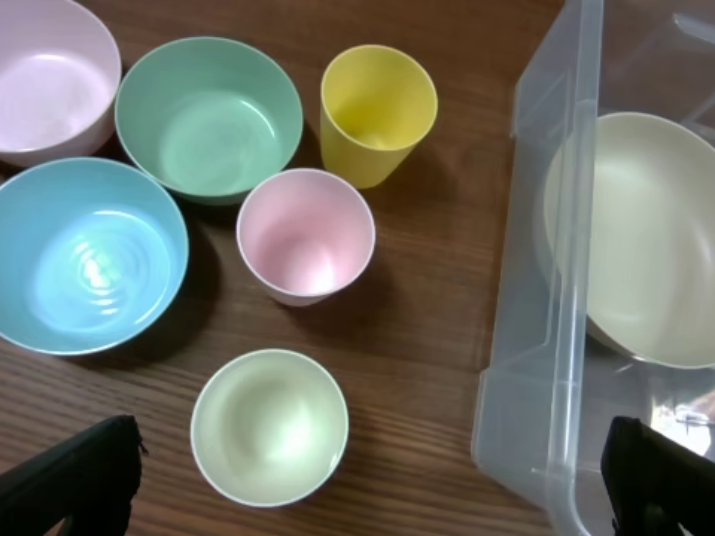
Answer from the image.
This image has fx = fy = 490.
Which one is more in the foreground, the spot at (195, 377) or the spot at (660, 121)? the spot at (195, 377)
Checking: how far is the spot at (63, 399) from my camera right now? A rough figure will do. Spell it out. thirty centimetres
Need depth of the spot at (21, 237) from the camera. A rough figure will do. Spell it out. thirty centimetres
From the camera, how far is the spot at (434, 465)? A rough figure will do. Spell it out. thirty-three centimetres
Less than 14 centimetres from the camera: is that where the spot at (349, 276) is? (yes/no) no
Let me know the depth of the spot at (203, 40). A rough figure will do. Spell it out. thirty-four centimetres
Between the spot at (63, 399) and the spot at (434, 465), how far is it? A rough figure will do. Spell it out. twenty-four centimetres
